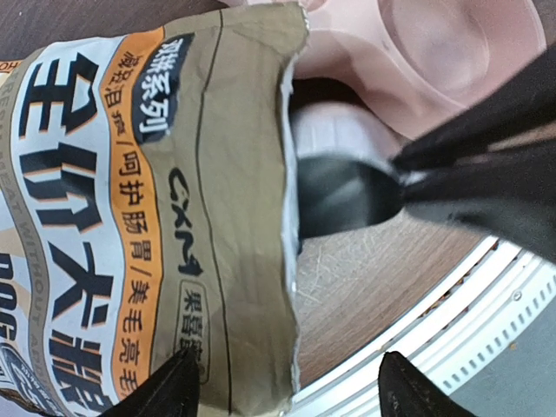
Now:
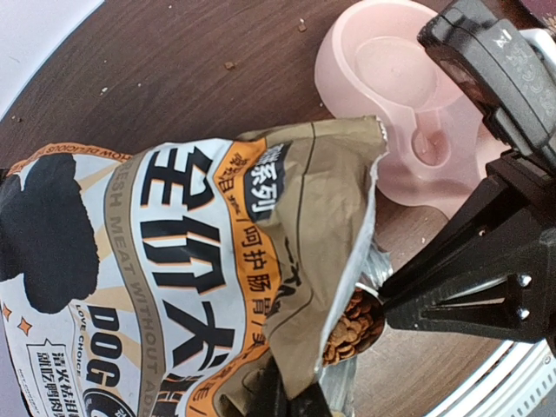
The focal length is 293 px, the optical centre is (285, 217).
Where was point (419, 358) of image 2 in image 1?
[330, 283]
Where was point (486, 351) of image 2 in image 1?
[429, 278]
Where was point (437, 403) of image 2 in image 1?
[365, 342]
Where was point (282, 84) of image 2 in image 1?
out of view
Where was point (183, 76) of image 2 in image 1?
out of view
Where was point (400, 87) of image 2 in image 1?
out of view
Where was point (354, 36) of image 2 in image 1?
out of view
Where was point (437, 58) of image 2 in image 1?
moved
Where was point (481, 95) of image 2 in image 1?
moved
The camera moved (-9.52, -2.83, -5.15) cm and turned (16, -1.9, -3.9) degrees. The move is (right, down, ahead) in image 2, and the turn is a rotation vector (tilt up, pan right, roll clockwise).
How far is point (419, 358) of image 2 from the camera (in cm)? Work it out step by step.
In image 1: (330, 283)
Lens distortion: too large to triangulate
Estimated depth ~ 24.4 cm
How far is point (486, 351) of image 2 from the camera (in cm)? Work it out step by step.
In image 1: (429, 278)
Lens distortion: too large to triangulate
Estimated depth ~ 23.7 cm
